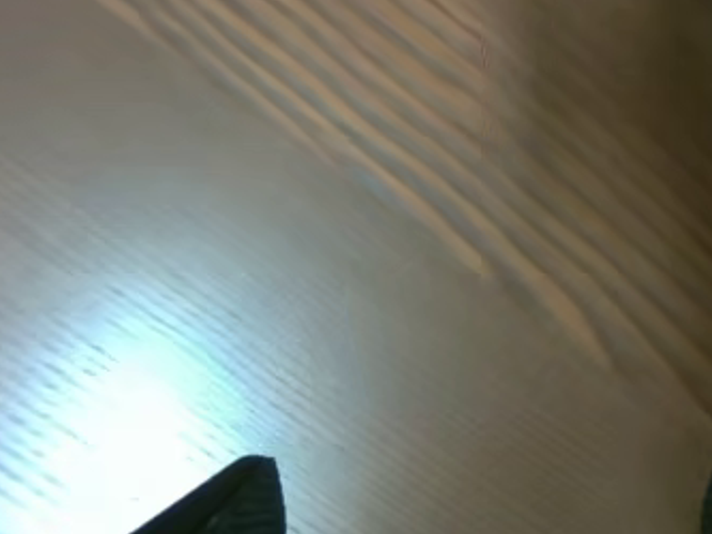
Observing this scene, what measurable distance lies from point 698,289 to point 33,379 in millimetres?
267

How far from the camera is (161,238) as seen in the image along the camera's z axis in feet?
0.920

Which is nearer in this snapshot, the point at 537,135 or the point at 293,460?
the point at 537,135

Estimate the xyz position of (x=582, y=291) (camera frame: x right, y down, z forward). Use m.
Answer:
(0.094, 0.010, 0.278)

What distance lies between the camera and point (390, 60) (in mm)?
269

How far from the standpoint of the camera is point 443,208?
0.276m

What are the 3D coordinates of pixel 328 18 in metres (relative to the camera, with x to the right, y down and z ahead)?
(-0.010, -0.095, 0.268)

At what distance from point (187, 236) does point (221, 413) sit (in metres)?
0.071

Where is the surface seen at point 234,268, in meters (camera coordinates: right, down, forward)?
(-0.045, 0.000, 0.281)

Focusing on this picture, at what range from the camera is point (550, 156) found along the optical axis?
0.271 m

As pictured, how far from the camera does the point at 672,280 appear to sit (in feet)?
0.905

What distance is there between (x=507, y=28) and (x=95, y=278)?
0.606ft

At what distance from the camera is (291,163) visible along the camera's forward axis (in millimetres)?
276

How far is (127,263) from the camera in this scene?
0.282m

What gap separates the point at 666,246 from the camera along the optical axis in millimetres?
274

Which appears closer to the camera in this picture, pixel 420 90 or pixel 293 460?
pixel 420 90

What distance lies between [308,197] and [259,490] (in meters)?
0.191

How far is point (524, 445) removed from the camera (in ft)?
0.944

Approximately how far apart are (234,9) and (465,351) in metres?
0.159

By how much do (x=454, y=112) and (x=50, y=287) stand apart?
0.544 ft
